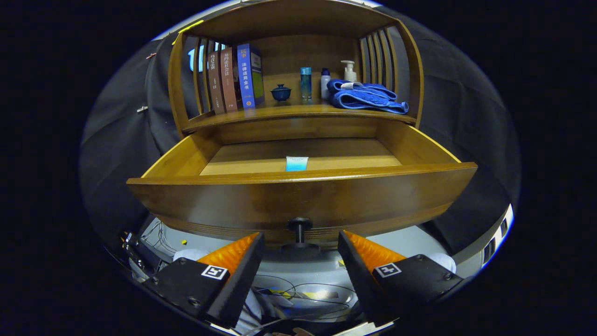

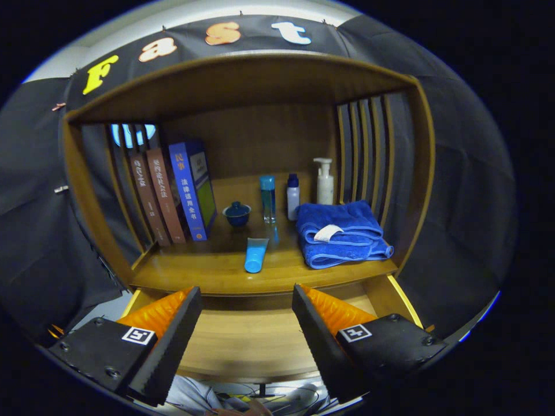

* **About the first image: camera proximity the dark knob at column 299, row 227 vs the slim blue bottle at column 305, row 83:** the dark knob
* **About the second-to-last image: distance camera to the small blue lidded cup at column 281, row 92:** 450 mm
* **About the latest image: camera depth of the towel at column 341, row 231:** 333 mm
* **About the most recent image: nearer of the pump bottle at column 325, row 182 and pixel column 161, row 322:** pixel column 161, row 322
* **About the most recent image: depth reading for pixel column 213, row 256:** 375 mm
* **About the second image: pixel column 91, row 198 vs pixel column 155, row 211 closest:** pixel column 91, row 198
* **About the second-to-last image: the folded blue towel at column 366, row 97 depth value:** 277 mm
